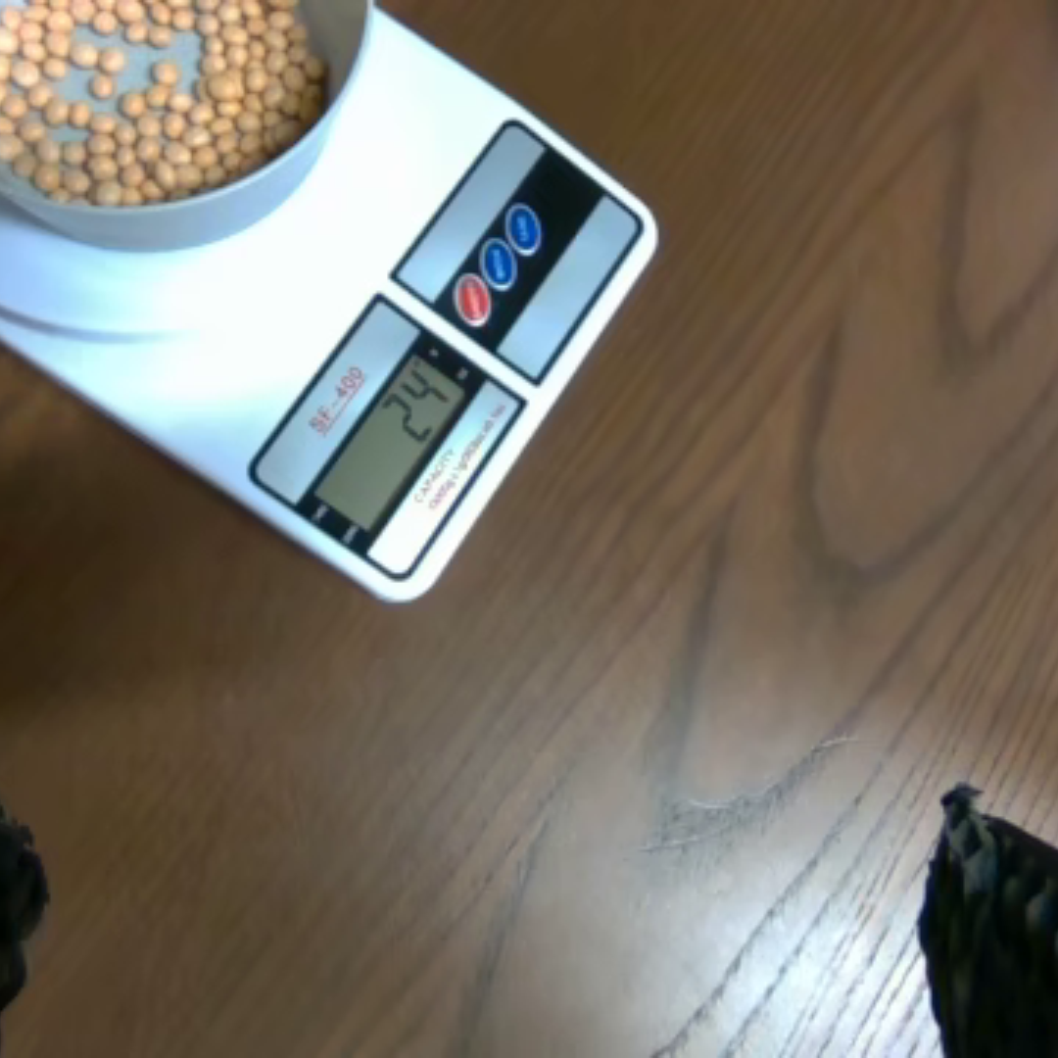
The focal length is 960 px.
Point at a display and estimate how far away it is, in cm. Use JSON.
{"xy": [418, 401], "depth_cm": 28.2}
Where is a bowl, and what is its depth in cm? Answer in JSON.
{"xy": [218, 210], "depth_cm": 22.4}
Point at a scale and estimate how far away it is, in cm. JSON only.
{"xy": [336, 354], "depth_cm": 27.7}
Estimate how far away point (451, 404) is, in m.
0.285
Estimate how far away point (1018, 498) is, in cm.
32.6
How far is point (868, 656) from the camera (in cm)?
30.8
